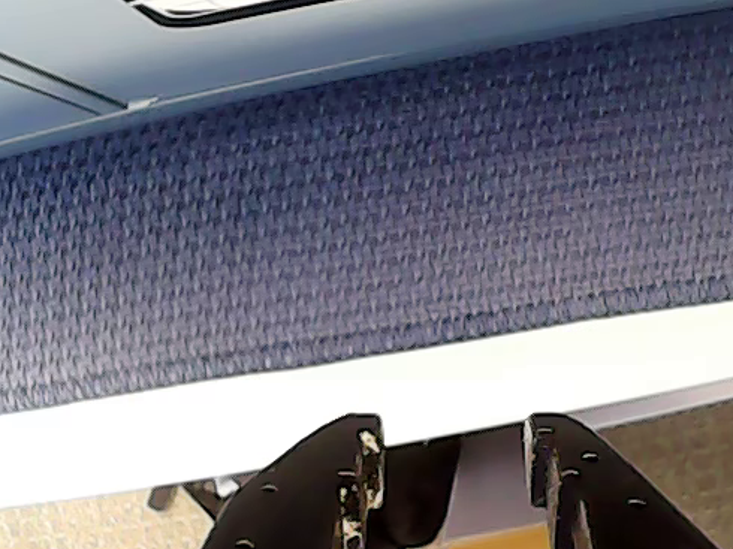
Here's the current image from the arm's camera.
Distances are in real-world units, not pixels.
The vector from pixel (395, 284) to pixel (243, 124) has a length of 6.8 centimeters.
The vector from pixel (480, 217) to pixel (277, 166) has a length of 6.5 centimeters.
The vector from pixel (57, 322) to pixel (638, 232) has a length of 18.6 centimeters.
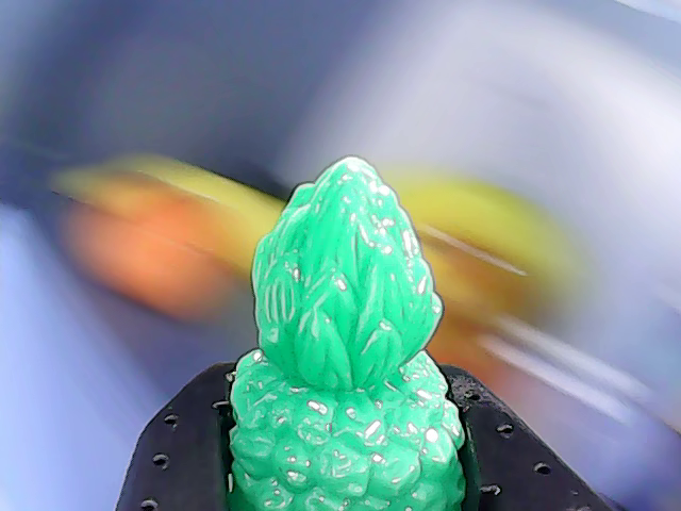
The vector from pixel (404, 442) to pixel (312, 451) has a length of 1.5 centimeters.
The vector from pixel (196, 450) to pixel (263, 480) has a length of 1.2 centimeters.
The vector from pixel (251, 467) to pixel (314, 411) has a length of 1.3 centimeters.
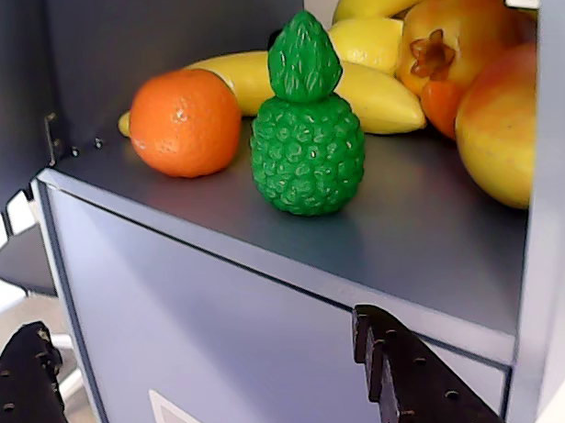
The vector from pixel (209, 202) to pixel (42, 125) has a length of 12.7 centimeters.
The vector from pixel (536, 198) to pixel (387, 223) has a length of 8.6 centimeters.
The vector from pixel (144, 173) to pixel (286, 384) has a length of 12.0 centimeters.
